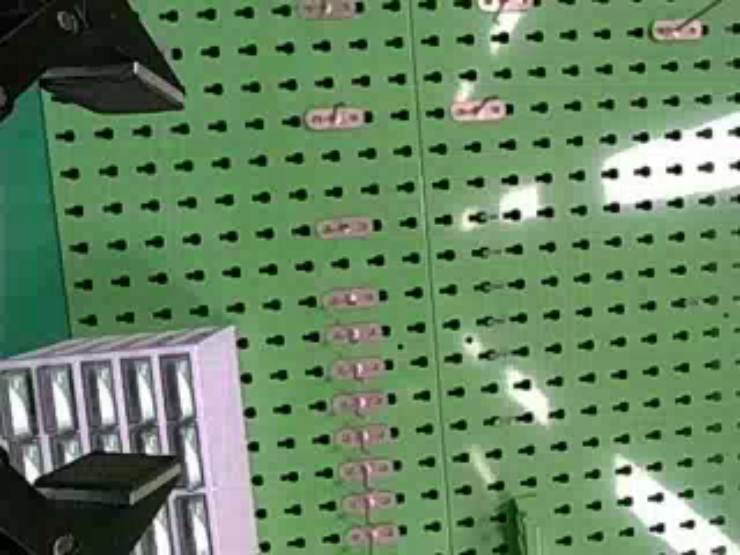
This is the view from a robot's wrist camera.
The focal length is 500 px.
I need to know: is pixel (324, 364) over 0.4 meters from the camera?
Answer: yes
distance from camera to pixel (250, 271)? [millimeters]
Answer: around 710 millimeters
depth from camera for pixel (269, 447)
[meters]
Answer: around 0.725 meters
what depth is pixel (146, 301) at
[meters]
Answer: around 0.715 meters
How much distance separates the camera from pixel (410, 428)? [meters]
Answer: around 0.721 meters
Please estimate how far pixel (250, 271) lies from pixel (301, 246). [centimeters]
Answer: around 7.9 centimeters
